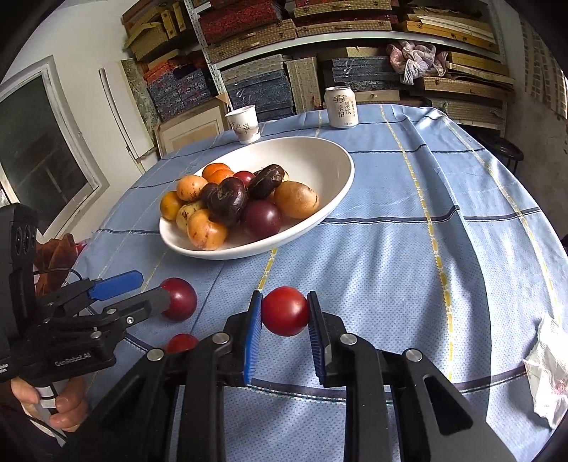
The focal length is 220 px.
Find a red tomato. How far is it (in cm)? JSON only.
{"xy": [284, 311], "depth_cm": 10.5}
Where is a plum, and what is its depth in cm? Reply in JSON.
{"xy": [181, 298], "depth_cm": 16.6}
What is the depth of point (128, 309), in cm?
11.1
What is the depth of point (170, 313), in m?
0.163
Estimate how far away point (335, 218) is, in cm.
22.3
